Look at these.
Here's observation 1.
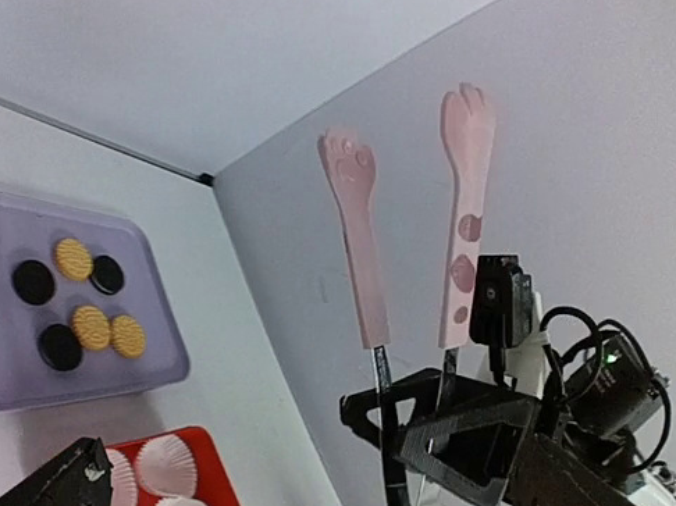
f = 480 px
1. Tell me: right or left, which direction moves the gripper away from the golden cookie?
Right
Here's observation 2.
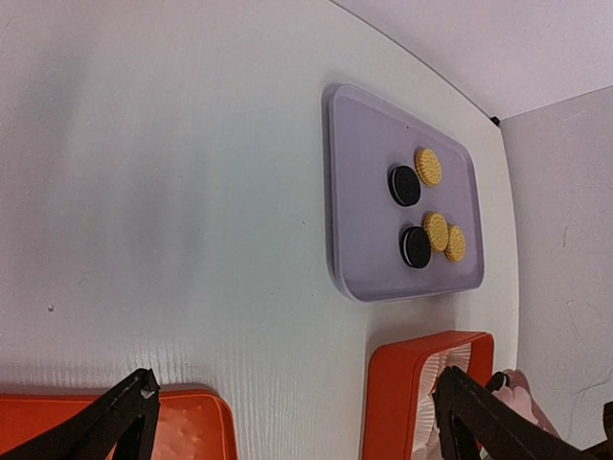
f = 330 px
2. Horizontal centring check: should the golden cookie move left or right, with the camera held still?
Left
